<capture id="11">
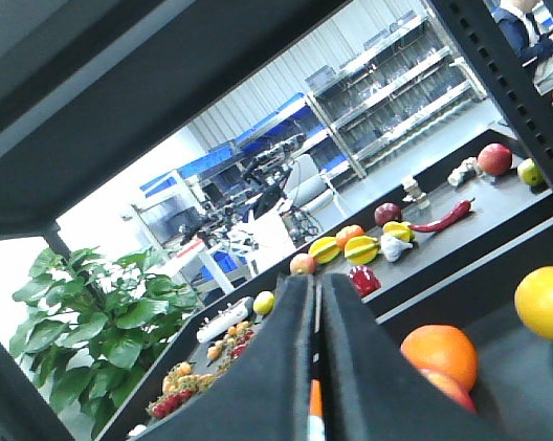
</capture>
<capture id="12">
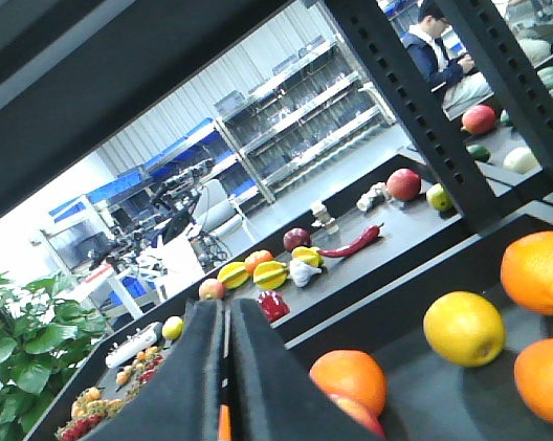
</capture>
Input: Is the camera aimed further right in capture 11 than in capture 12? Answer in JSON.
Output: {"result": "no"}
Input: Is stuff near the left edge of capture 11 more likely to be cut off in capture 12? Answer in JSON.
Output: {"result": "yes"}
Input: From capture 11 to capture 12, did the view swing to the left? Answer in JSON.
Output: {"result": "no"}
